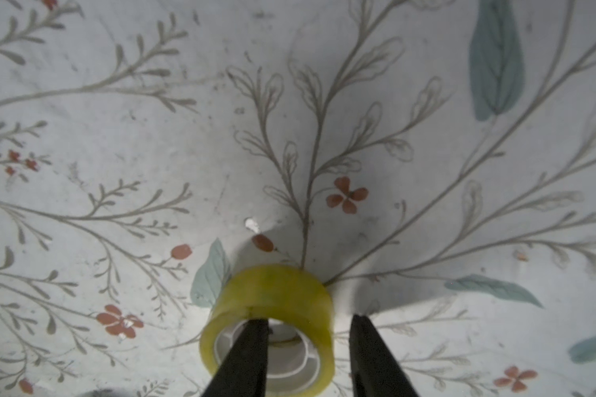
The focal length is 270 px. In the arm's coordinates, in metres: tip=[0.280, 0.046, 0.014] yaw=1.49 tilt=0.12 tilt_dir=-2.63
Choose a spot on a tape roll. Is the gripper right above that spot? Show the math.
Tape roll: pixel (274, 292)
Where the gripper would land: (313, 329)
Offset right in the image ≈ -0.012 m
Offset up in the image ≈ 0.018 m
Image right, in the arm's axes = (cos(yaw), sin(yaw)) = (cos(1.49), sin(1.49)) = (0.081, 0.997)
Image up, in the arm's axes = (-sin(yaw), cos(yaw)) = (-0.997, 0.081)
Move = offset right × image right + offset up × image up = -0.012 × (0.081, 0.997) + 0.018 × (-0.997, 0.081) = (-0.019, -0.011) m
Goal = tip + move = (0.280, 0.046) + (-0.019, -0.011) = (0.261, 0.035) m
Length of the move = √((-0.019)² + (-0.011)²) = 0.022 m
Lined up (within 0.02 m)? 0.022 ≥ 0.02, so no
